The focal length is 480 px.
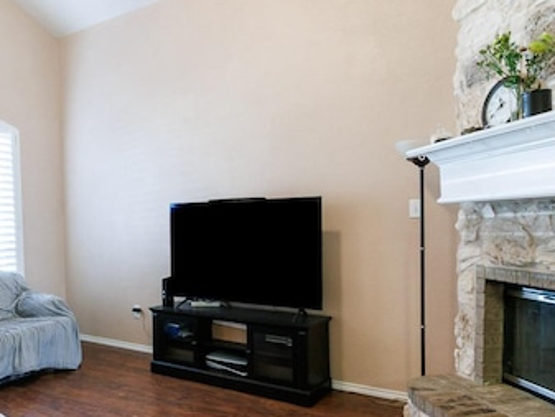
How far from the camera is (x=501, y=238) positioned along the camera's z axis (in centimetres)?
244

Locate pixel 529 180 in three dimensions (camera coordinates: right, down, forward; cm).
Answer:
(99, -10, 202)

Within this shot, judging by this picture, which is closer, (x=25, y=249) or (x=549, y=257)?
(x=549, y=257)

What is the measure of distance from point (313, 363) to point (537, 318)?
4.59 feet

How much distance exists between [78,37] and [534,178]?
4.52m

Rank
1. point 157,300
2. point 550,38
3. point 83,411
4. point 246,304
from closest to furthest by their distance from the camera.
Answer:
point 550,38, point 83,411, point 246,304, point 157,300

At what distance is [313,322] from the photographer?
327 cm

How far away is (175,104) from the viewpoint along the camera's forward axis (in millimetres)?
4241

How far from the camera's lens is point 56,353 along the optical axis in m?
3.70

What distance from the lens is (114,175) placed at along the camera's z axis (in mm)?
4613

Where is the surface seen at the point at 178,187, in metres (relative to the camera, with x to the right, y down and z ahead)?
(-0.89, -0.18, 4.19)

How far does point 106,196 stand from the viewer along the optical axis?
4684 millimetres

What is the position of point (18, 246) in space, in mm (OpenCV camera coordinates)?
(-2588, 379, 4558)

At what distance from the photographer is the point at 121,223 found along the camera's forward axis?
4585mm

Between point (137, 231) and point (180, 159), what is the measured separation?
859 millimetres

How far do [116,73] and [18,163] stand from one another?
1325 millimetres

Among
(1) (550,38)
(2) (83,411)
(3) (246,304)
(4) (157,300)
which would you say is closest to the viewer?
(1) (550,38)

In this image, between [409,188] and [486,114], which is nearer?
[486,114]

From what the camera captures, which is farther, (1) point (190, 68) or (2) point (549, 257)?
(1) point (190, 68)

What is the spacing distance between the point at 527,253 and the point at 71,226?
4295 mm

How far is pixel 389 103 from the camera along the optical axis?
3333 millimetres

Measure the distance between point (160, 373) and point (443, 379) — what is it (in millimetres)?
2229

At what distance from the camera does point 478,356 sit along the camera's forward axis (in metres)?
2.49
